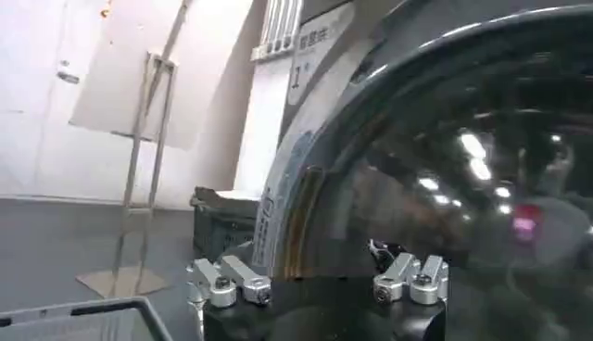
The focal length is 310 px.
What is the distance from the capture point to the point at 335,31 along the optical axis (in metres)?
0.405

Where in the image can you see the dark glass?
(462,166)

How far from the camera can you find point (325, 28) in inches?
16.71
